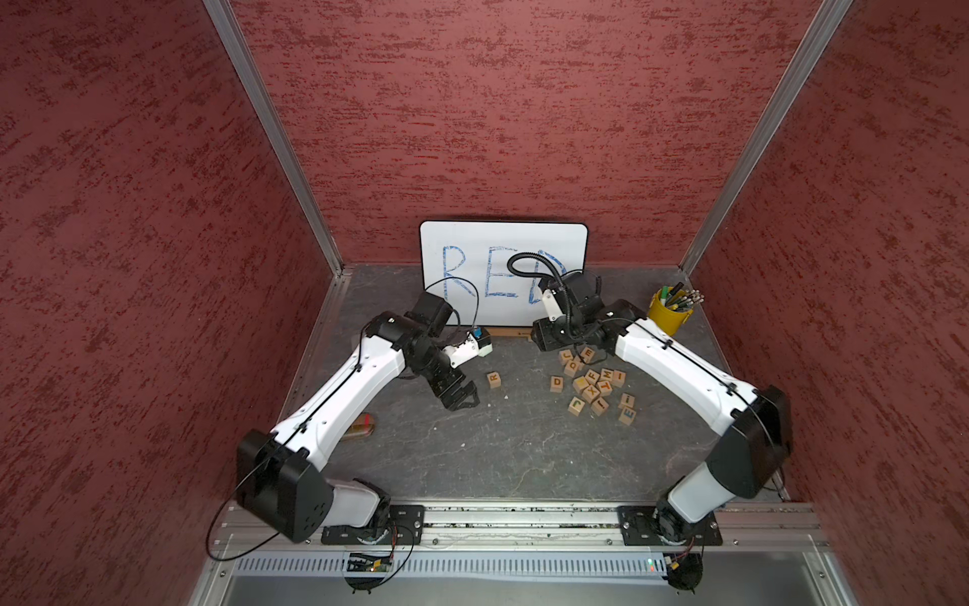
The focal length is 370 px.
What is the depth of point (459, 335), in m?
0.681
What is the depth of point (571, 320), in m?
0.636
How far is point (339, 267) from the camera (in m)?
1.248
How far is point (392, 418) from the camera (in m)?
0.905
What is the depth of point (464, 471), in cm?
82.6
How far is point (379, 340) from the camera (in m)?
0.534
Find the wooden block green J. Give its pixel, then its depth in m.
(576, 404), 0.900 m
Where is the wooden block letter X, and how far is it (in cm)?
(590, 394), 91.5 cm
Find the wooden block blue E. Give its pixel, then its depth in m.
(627, 415), 0.886 m
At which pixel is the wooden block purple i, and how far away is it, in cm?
(600, 405), 90.1 cm
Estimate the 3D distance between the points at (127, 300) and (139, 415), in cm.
18.3
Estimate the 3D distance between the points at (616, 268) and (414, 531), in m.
0.952
